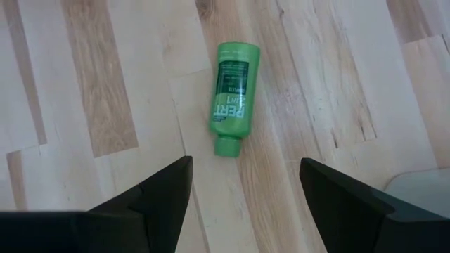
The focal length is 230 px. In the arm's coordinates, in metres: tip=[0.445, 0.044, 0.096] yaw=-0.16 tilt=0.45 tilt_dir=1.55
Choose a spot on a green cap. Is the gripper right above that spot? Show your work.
Green cap: pixel (227, 146)
Going straight down, the gripper lands at: (245, 158)
Error right in the picture ≈ -0.015 m
Error up in the picture ≈ 0.011 m
Picture right, in the arm's axes = (cos(yaw), sin(yaw)) = (cos(-0.16), sin(-0.16)) = (0.987, -0.159)
Picture up, in the arm's axes = (-sin(yaw), cos(yaw)) = (0.159, 0.987)
Move = error right × picture right + error up × picture up = -0.015 × (0.987, -0.159) + 0.011 × (0.159, 0.987) = (-0.013, 0.013) m
New position = tip + move = (0.445, 0.044) + (-0.013, 0.013) = (0.432, 0.057) m
Distance to move = √((-0.013)² + 0.013²) = 0.018 m
Lined up (within 0.02 m)? 0.018 < 0.02, so yes
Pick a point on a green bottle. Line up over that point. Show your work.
Green bottle: pixel (238, 53)
Going straight down, the gripper lands at: (245, 158)
Error right in the picture ≈ -0.006 m
Error up in the picture ≈ 0.089 m
Picture right, in the arm's axes = (cos(yaw), sin(yaw)) = (cos(-0.16), sin(-0.16)) = (0.987, -0.159)
Picture up, in the arm's axes = (-sin(yaw), cos(yaw)) = (0.159, 0.987)
Move = error right × picture right + error up × picture up = -0.006 × (0.987, -0.159) + 0.089 × (0.159, 0.987) = (0.008, 0.089) m
New position = tip + move = (0.445, 0.044) + (0.008, 0.089) = (0.453, 0.133) m
Distance to move = √(0.008² + 0.089²) = 0.089 m
Lined up before moving (within 0.02 m)? 0.089 ≥ 0.02, so no
